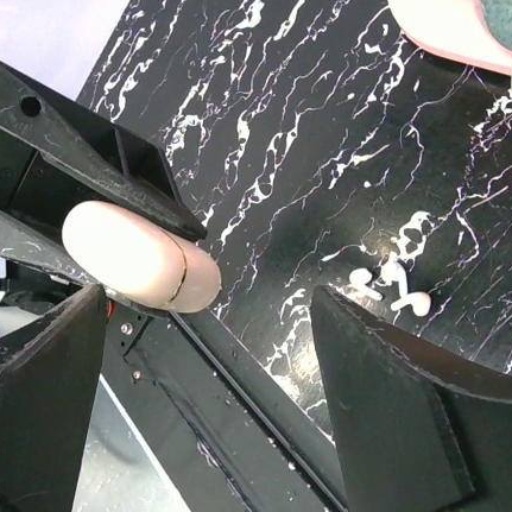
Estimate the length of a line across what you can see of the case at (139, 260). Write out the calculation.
Real size ≈ 2.4 cm
Edge pixels: (122, 295), (157, 226)
Apparent size = sqrt((157 - 122)^2 + (295 - 226)^2) = 77 px
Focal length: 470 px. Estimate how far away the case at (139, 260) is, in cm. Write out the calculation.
Depth = focal length * real size / apparent size = 470 * 2.4 / 77 = 14.6 cm
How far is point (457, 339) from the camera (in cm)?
35.3
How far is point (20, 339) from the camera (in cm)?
9.7
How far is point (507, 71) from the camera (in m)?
0.346
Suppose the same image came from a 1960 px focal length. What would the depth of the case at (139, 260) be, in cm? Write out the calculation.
Depth = focal length * real size / apparent size = 1960 * 2.4 / 77 = 61.1 cm
